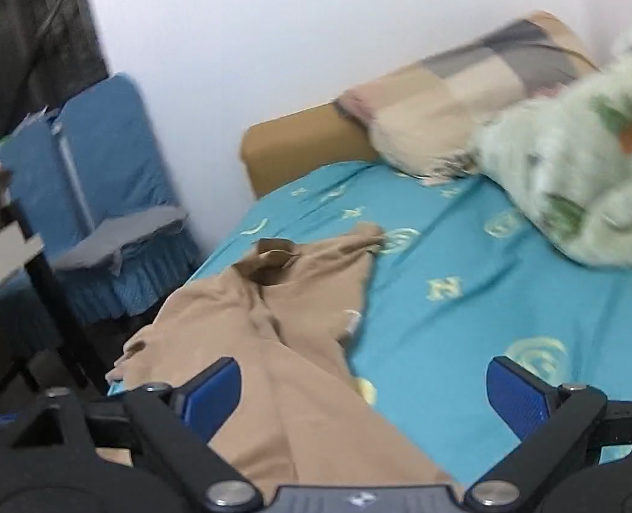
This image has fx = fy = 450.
- true distance pixel (176, 64) to pixel (547, 451): 60 inches
- nearer item, pixel (625, 90) vs pixel (217, 20): Pixel (625, 90)
- more distant: pixel (547, 451) or pixel (493, 33): Pixel (493, 33)
- camera depth of pixel (176, 64): 53 inches
- viewer distance to pixel (234, 198): 59 inches
- viewer distance to pixel (231, 433): 16 inches
